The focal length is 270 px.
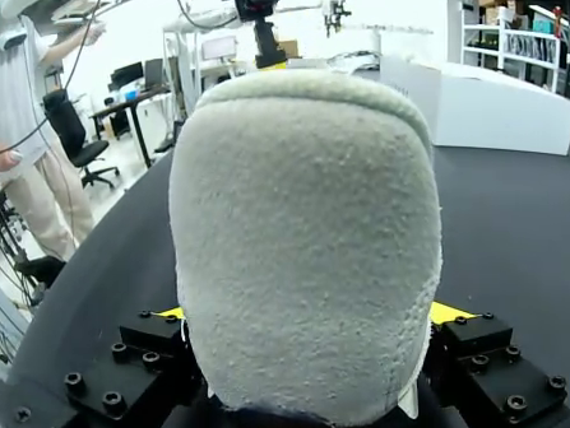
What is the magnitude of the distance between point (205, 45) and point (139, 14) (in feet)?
4.88

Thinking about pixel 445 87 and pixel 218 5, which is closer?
pixel 445 87

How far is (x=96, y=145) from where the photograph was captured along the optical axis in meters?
2.01

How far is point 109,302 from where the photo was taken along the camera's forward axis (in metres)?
0.16

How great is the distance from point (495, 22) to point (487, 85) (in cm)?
446.0

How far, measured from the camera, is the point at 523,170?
0.24m

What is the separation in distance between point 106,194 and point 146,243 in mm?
2470

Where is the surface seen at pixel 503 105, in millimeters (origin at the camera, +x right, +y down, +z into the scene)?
(290, -149, 254)

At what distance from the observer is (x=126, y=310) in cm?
15.1

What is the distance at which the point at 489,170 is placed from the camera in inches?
9.66

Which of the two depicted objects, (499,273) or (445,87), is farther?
(445,87)

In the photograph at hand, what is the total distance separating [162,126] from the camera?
2235 millimetres

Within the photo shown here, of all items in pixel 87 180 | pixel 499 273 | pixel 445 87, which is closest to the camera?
pixel 499 273

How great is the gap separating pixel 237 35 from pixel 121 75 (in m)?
1.96

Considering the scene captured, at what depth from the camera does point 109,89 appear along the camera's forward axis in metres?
3.26

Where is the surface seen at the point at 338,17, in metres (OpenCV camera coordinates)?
(0.274, -1.145, 1.243)

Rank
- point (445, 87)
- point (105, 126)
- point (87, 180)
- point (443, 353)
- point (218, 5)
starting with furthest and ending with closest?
1. point (105, 126)
2. point (87, 180)
3. point (218, 5)
4. point (445, 87)
5. point (443, 353)

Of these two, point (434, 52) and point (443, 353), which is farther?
point (434, 52)

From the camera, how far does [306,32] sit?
3303 millimetres

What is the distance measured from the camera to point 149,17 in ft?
10.57

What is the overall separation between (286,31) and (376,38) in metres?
1.32

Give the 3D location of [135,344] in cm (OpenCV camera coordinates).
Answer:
(-5.0, 4.2, 7.1)

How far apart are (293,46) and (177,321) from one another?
165.73 inches
